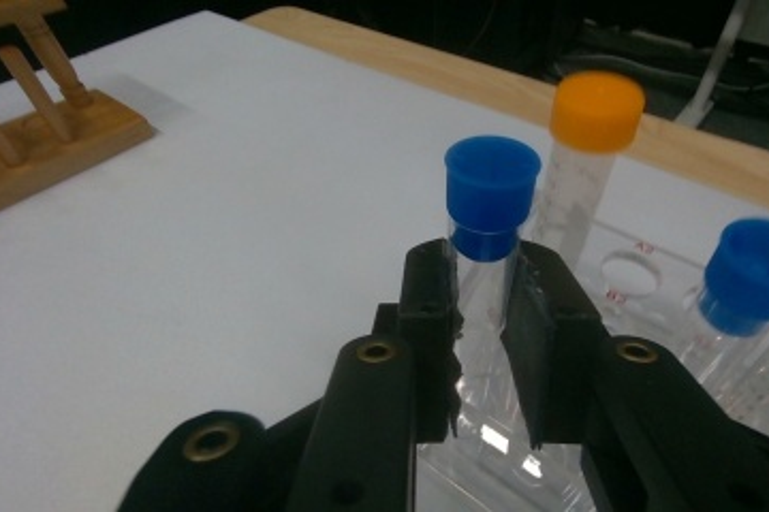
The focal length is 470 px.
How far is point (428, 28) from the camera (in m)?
1.408
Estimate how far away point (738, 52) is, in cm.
167.8
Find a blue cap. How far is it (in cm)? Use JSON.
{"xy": [492, 163], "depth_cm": 6.5}
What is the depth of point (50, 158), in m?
0.274
